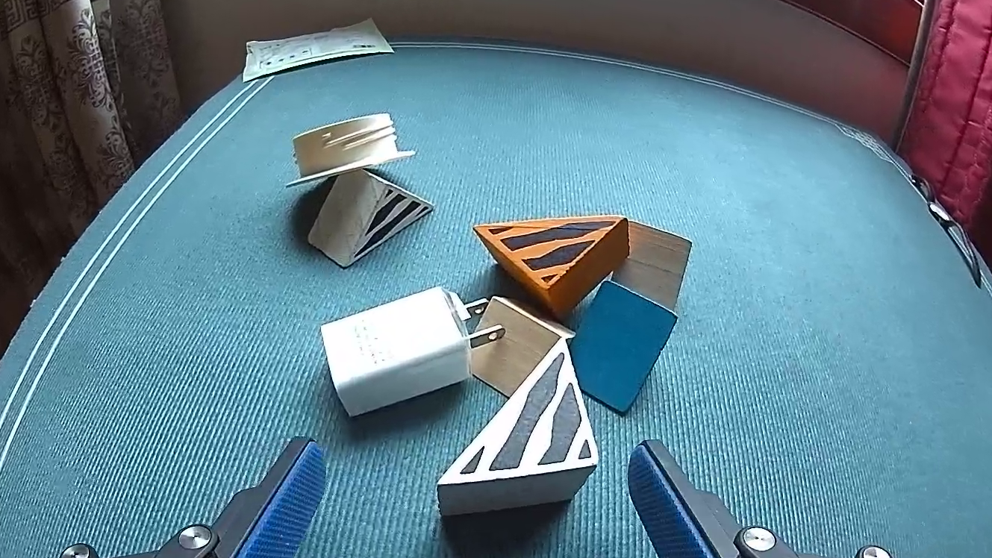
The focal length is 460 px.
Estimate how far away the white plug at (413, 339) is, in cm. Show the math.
Real size ≈ 3.1 cm
Opposite edges: (400, 299), (430, 390)
Size in pixels = √((430 - 400)² + (390 - 299)²) = 96 px
Depth = focal length · real size / size in pixels = 460 · 3.1 / 96 = 14.9 cm
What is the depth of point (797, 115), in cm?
38.5
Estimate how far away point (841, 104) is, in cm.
43.4
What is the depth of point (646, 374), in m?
0.149
